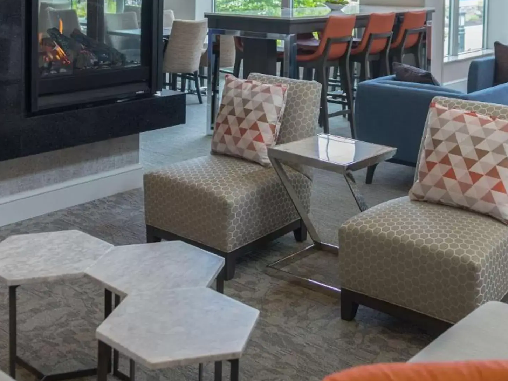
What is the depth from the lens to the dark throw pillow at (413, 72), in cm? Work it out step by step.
Edge pixels: (393, 73), (438, 81)
True span across the line of sight ≈ 30.0 cm
Span in the image = √((438 − 393)² + (81 − 73)²) = 46 px
Focal length ≈ 850 px
Distance from the camera = focal length × true span / span in the image = 850 × 30.0 / 46 = 554.3 cm
